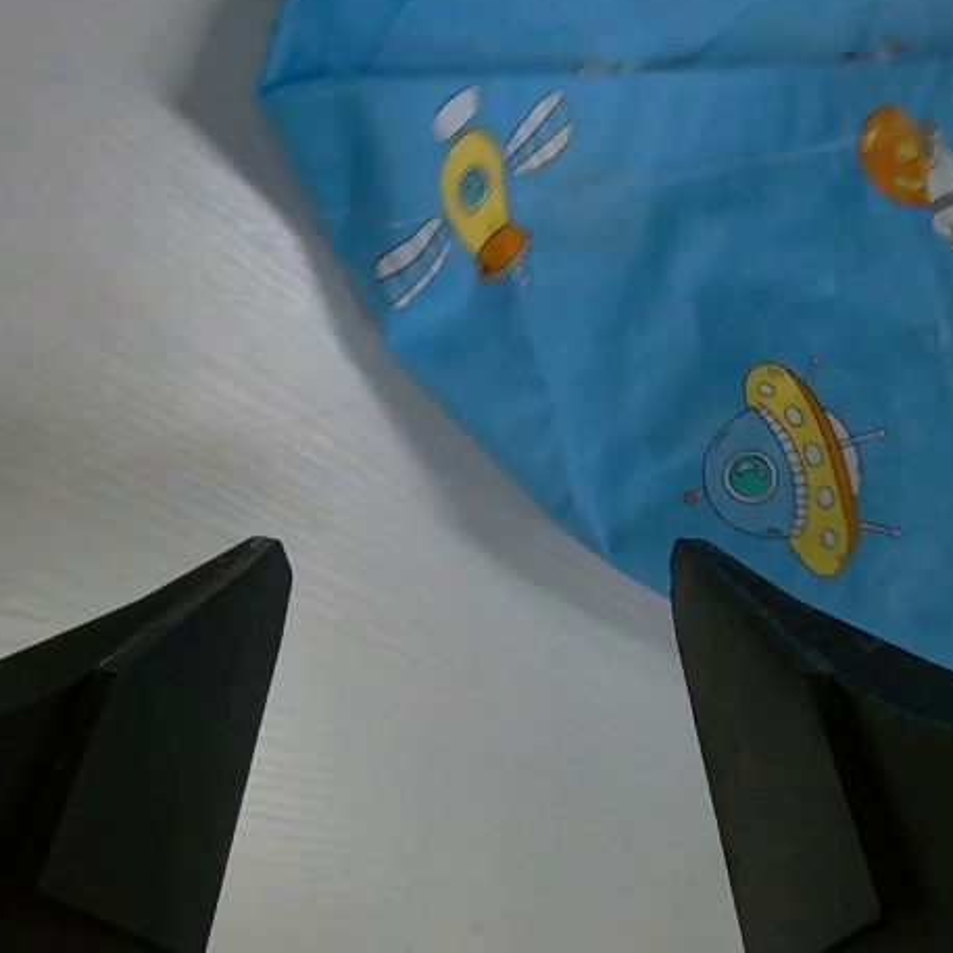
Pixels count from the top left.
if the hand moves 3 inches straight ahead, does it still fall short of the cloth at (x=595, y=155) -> Yep
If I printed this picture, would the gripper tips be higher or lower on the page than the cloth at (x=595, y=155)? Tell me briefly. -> The gripper tips are lower in the picture.
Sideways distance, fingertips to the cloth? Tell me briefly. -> I'd say 1.2 inches right.
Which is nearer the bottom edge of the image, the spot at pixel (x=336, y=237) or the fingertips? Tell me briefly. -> The fingertips are closer to the bottom edge than the spot at pixel (x=336, y=237).
